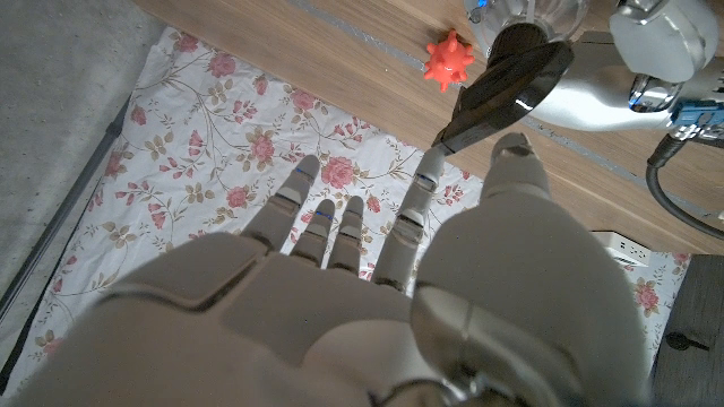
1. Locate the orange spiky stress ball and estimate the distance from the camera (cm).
x=448, y=59, 33 cm
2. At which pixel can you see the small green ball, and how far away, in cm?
Not in the image.
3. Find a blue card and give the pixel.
Not in the image.
